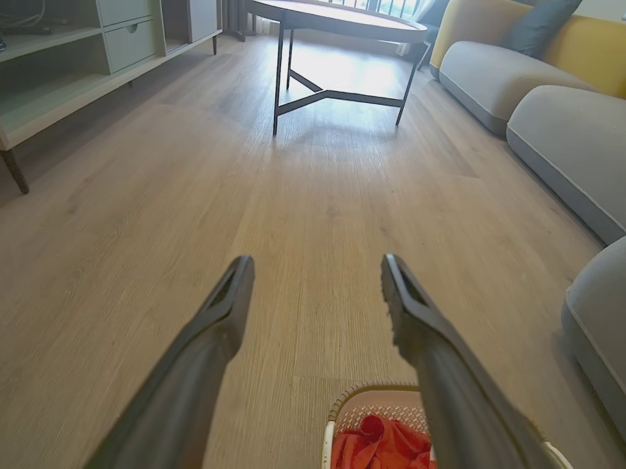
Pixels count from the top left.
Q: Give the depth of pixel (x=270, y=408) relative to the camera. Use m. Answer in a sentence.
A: It's roughly 0.545m from the lens.
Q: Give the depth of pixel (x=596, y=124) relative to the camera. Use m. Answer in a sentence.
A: It's roughly 1.029m from the lens.
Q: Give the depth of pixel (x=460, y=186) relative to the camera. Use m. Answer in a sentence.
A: It's roughly 1.194m from the lens.
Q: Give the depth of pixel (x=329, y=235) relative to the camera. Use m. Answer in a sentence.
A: It's roughly 0.902m from the lens.
